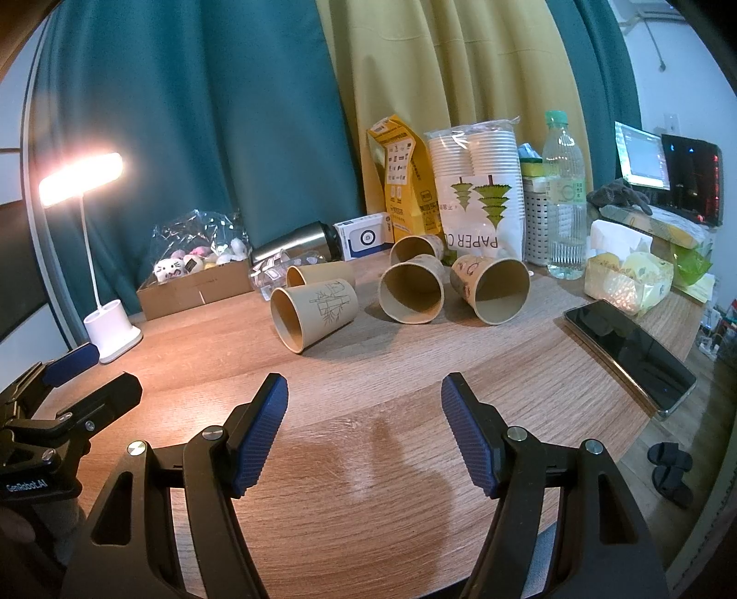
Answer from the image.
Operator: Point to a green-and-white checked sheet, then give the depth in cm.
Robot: I can't answer that: there isn't a green-and-white checked sheet in the photo.
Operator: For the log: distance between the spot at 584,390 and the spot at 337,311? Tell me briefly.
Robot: From the spot at 584,390 to the spot at 337,311 it is 25.8 cm.
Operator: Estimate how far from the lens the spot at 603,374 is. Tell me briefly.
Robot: Seen from the camera, the spot at 603,374 lies at a depth of 17.7 cm.
